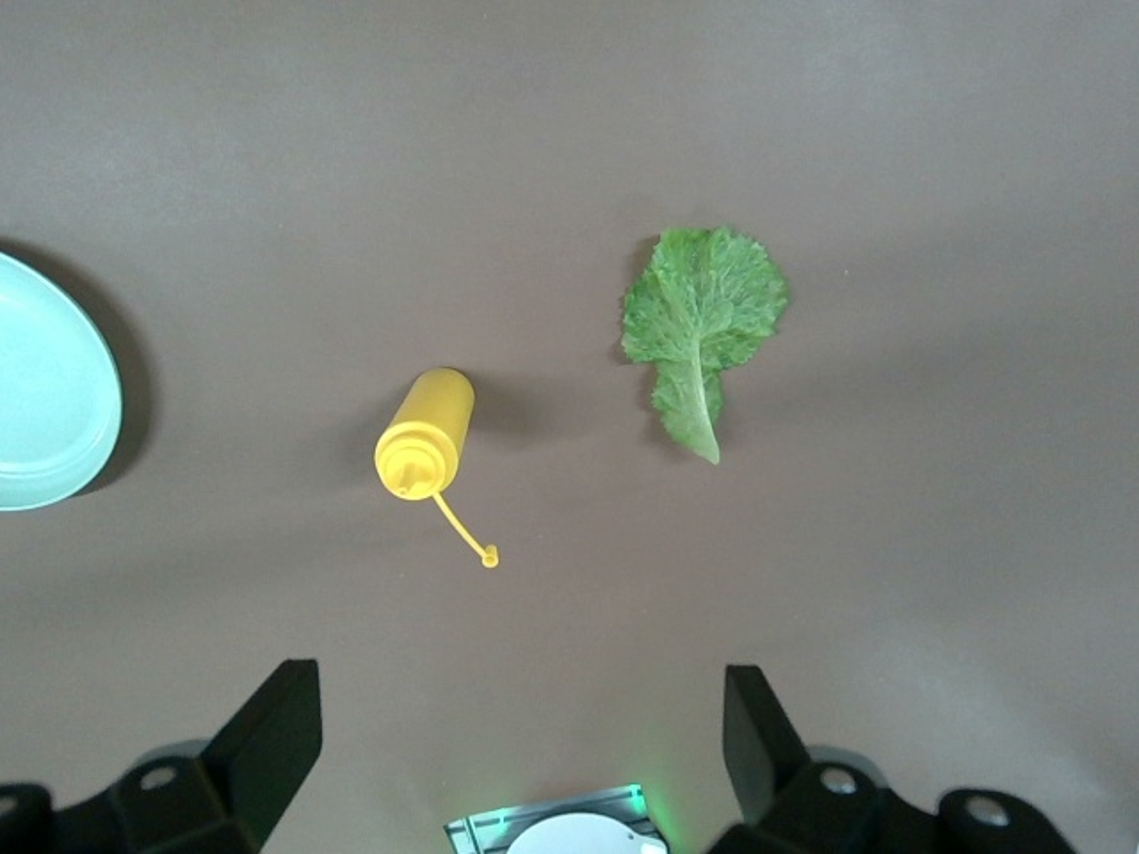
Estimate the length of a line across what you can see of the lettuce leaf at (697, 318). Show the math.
True size ≈ 13.9 cm
Endpoints: (658, 409), (735, 233)
Apparent size = √((735 - 658)² + (409 - 233)²) = 192 px
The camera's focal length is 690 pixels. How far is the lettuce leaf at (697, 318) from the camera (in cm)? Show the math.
Depth = focal length × true size / apparent size = 690 × 13.9 / 192 = 50.0 cm
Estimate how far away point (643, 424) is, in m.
0.546
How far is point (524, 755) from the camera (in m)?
0.652
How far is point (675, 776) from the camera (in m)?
0.672
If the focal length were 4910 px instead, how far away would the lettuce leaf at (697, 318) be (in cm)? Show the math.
Depth = focal length × true size / apparent size = 4910 × 13.9 / 192 = 355.5 cm
